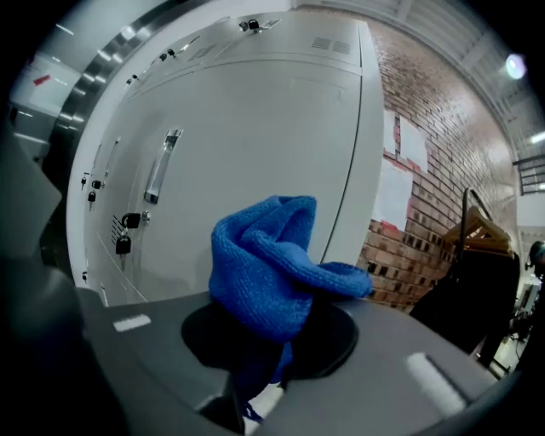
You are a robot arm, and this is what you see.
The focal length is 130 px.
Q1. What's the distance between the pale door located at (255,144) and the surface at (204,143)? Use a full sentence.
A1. The Euclidean distance from the pale door located at (255,144) to the surface at (204,143) measures 6.2 cm.

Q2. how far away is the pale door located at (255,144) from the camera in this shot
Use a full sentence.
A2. Measured from the camera, the pale door located at (255,144) is 11.3 cm away.

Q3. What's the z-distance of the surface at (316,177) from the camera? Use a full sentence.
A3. From the viewpoint of this photo, the surface at (316,177) is 10.3 cm away.

